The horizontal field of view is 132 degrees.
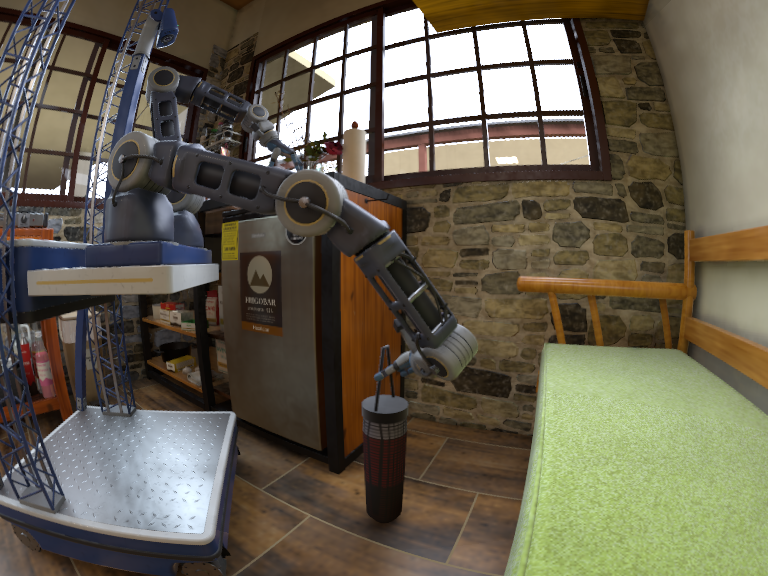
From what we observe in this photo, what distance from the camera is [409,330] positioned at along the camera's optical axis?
525 millimetres

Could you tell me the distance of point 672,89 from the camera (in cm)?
73.0

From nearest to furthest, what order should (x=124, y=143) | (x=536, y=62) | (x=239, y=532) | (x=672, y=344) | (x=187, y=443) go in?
(x=124, y=143)
(x=239, y=532)
(x=187, y=443)
(x=672, y=344)
(x=536, y=62)

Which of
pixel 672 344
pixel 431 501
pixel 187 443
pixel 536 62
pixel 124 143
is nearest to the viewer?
pixel 124 143

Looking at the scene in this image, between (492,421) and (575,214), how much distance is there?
0.851m

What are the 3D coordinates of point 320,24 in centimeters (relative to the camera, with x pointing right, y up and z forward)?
(-36.3, 150.5, 146.5)

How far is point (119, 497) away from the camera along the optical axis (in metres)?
0.451

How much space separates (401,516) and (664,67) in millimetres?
1761

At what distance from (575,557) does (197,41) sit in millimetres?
2850

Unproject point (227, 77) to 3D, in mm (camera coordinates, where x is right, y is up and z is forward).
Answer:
(-1117, 1502, 1867)

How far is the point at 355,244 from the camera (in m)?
0.471

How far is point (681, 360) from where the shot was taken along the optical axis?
0.650m

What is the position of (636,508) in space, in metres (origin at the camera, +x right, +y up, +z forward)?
(0.263, -0.230, 0.222)

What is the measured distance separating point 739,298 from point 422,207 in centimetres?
114.7

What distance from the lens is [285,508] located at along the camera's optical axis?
752 mm

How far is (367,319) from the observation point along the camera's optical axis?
107.9 centimetres

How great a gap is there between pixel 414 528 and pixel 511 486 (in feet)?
1.126

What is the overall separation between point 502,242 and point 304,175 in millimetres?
902

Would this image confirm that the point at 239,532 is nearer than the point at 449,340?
No

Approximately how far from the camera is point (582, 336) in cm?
104.2

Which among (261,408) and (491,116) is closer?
(261,408)

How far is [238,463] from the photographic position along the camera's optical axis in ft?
3.095
